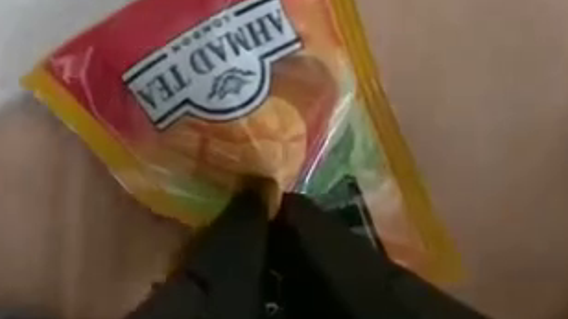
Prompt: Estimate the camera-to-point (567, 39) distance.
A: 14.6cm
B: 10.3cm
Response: A

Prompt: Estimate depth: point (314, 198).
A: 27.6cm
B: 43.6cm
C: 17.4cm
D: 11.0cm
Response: D

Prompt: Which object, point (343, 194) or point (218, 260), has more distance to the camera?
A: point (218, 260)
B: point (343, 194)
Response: B

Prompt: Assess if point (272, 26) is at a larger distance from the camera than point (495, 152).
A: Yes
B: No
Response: B

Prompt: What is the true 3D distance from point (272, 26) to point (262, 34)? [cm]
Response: 0.2cm

